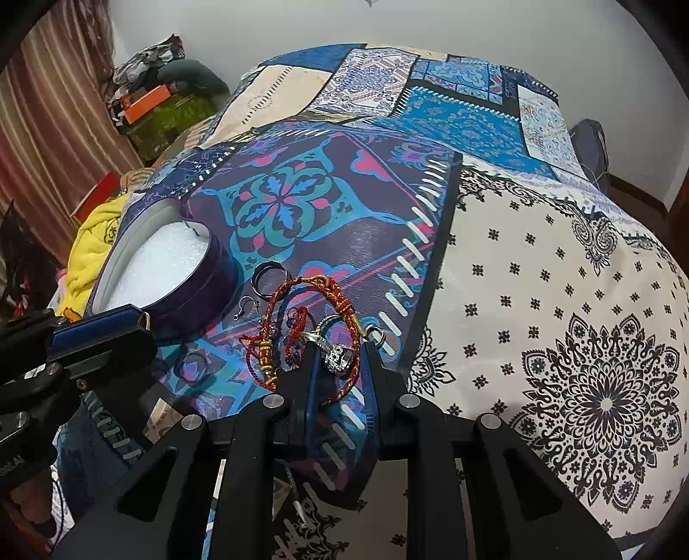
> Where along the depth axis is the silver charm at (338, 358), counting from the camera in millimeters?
approx. 119 millimetres
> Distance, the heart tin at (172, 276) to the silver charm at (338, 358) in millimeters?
approx. 100 millimetres
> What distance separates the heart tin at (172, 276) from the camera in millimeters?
approx. 129 millimetres
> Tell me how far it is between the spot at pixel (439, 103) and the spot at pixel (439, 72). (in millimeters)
approx. 124 millimetres
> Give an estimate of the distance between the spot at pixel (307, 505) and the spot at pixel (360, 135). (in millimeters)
approx. 249 millimetres
